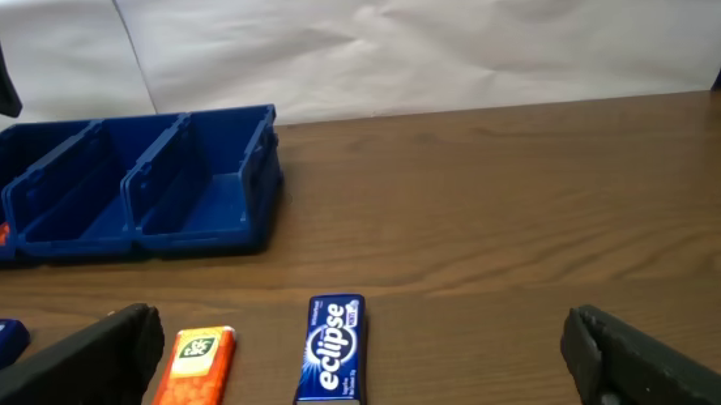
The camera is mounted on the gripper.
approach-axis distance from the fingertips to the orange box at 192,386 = 9 centimeters
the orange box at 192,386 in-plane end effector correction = 11 centimeters left, 16 centimeters down
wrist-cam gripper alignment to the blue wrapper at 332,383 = 2 centimeters left, 15 centimeters down
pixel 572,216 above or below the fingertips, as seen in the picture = above
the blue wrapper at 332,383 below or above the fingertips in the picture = below
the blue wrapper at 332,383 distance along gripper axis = 8 centimeters
